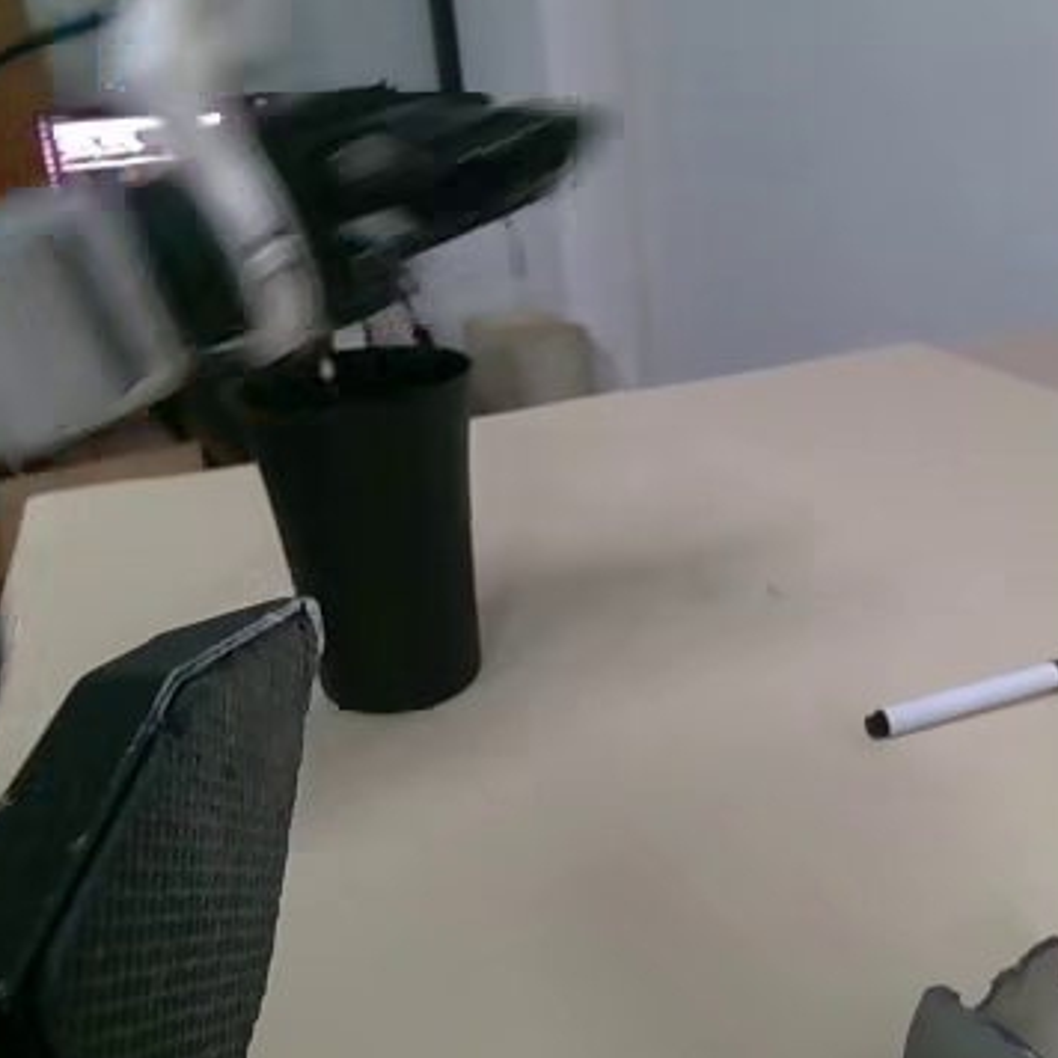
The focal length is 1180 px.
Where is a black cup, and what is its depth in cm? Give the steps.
Pixel: (396, 402)
Edges: (281, 533), (471, 527)
Span in pixels = sqrt((471 - 281)^2 + (533 - 527)^2) = 190 px
Physical span: about 6.0 cm
Distance from the camera = focal length * physical span / span in pixels = 1180 * 6.0 / 190 = 37.3 cm
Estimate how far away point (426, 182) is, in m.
0.320
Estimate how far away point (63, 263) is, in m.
0.292
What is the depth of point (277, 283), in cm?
30.9
